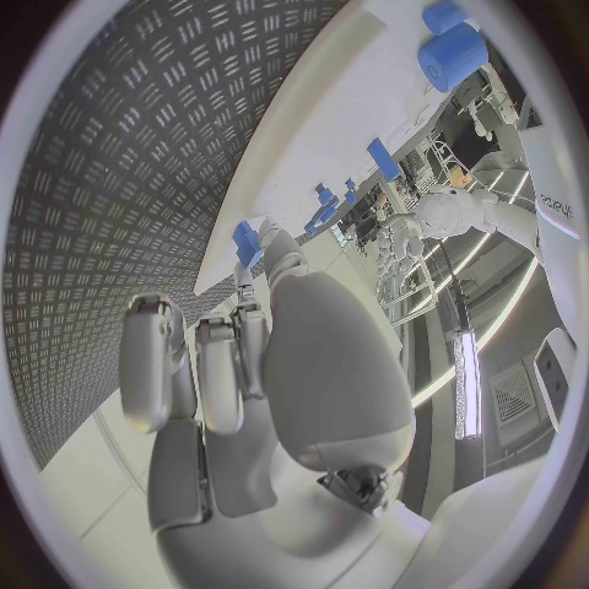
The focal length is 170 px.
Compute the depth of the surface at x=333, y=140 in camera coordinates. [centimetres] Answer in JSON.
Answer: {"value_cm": 8.9}
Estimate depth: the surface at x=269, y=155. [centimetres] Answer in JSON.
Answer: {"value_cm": 7.4}
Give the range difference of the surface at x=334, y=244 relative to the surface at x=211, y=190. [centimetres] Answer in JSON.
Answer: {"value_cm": 130.0}
